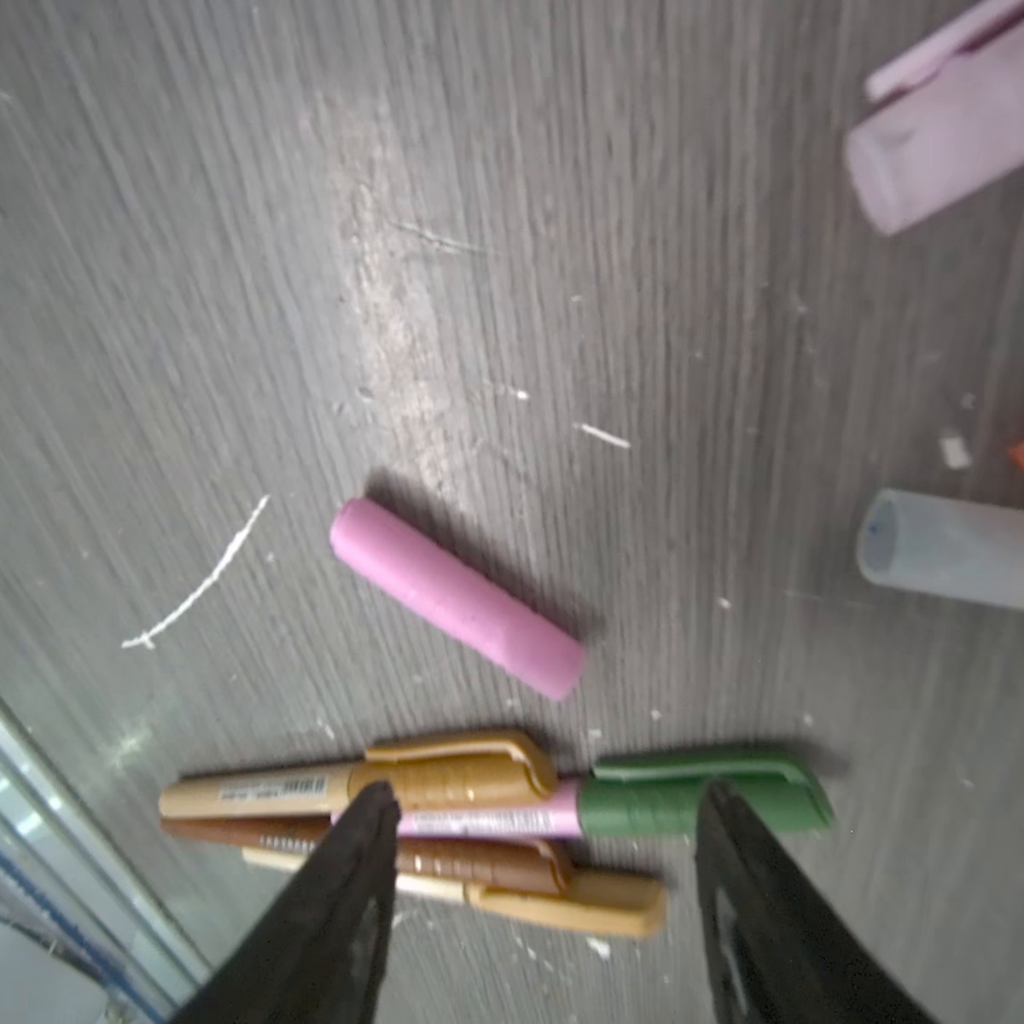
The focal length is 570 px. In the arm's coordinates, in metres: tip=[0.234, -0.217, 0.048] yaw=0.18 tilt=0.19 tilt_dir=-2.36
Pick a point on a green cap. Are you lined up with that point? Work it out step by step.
Green cap: pixel (642, 794)
Spot straight below the gripper: (559, 655)
Offset right in the image ≈ 0.021 m
Offset up in the image ≈ -0.040 m
Image right, in the arm's axes = (cos(yaw), sin(yaw)) = (cos(0.18), sin(0.18)) = (0.984, 0.179)
Image up, in the arm's axes = (-sin(yaw), cos(yaw)) = (-0.179, 0.984)
Move = offset right · image right + offset up · image up = 0.021 · (0.984, 0.179) + (-0.040) · (-0.179, 0.984) = (0.028, -0.036) m
New position = tip + move = (0.234, -0.217) + (0.028, -0.036) = (0.262, -0.253) m
Distance to move = √(0.028² + (-0.036)²) = 0.046 m
Lined up (within 0.02 m)? 0.046 ≥ 0.02, so no
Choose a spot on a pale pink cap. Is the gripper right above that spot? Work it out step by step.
Pale pink cap: pixel (380, 545)
Spot straight below the gripper: (559, 655)
Offset right in the image ≈ -0.037 m
Offset up in the image ≈ 0.022 m
Image right, in the arm's axes = (cos(yaw), sin(yaw)) = (cos(0.18), sin(0.18)) = (0.984, 0.179)
Image up, in the arm's axes = (-sin(yaw), cos(yaw)) = (-0.179, 0.984)
Move = offset right · image right + offset up · image up = -0.037 · (0.984, 0.179) + 0.022 · (-0.179, 0.984) = (-0.040, 0.015) m
New position = tip + move = (0.234, -0.217) + (-0.040, 0.015) = (0.194, -0.202) m
Distance to move = √((-0.040)² + 0.015²) = 0.043 m
Lined up (within 0.02 m)? 0.043 ≥ 0.02, so no
